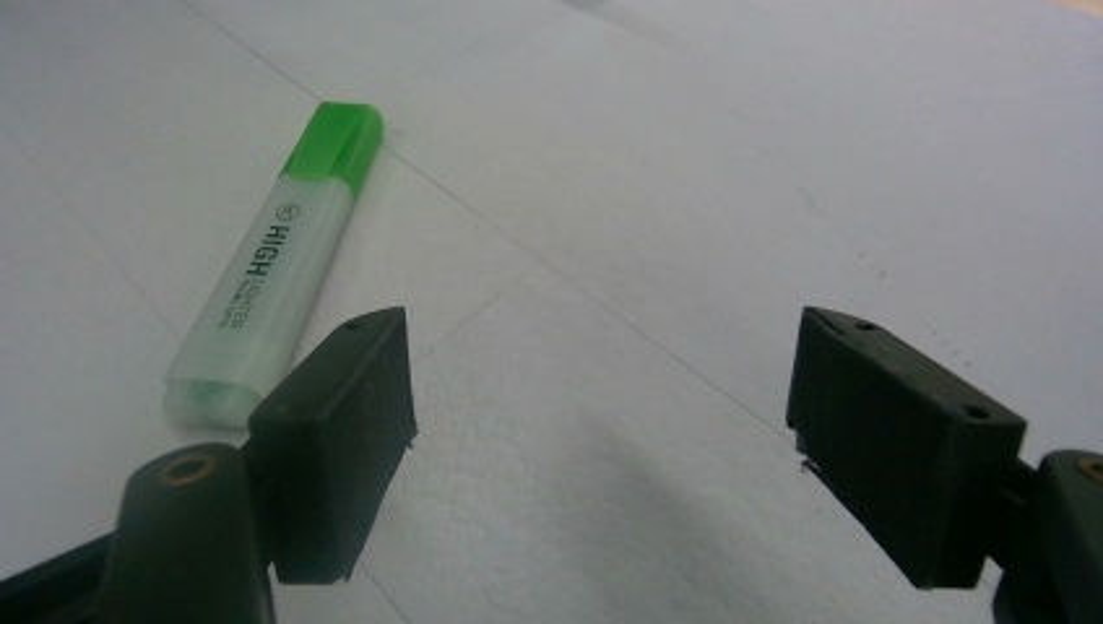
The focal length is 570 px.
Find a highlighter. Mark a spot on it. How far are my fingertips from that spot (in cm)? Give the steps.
Where the fingertips would meet: pixel (595, 344), depth ≈ 11.2 cm
Highlighter: pixel (279, 266), depth ≈ 15.6 cm
Ahead = object depth - fingertip depth = 15.6 - 11.2 = 4.4 cm
Right of the fingertips ≈ -8.4 cm
Down from the fingertips ≈ -1.9 cm
Distance = √(ahead² + right² + down²) = √(4.4² + (-8.4)² + (-1.9)²) = 9.7 cm
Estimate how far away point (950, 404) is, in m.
0.067
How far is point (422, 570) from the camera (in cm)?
12.7
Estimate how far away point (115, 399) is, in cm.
15.0
